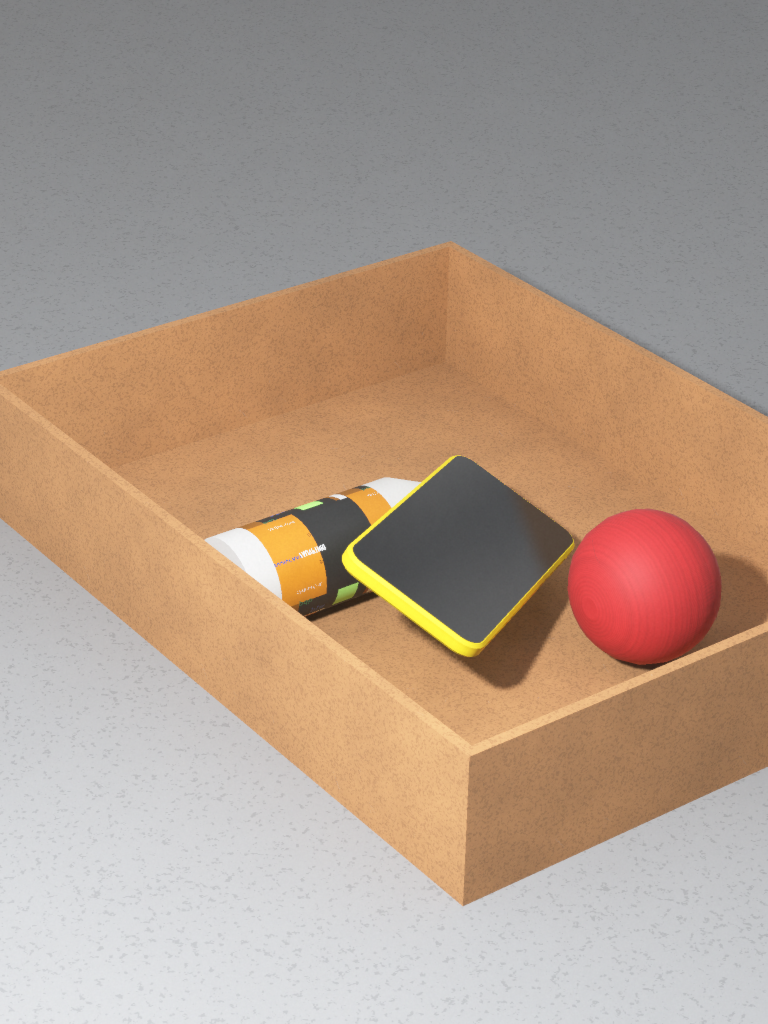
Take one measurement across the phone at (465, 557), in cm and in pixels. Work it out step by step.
Physical span ~ 7.6 cm
Opposite edges: (395, 505), (525, 602)
Span in the image = sqrt((525 - 395)**2 + (602 - 505)**2) = 162 px
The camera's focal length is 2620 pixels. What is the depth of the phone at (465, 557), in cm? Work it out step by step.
Depth = focal length * physical span / span in the image = 2620 * 7.6 / 162 = 122.9 cm
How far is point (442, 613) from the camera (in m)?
1.162
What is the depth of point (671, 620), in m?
1.189
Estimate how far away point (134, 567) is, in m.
1.232
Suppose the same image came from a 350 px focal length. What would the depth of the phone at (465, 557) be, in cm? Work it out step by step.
Depth = focal length * physical span / span in the image = 350 * 7.6 / 162 = 16.4 cm
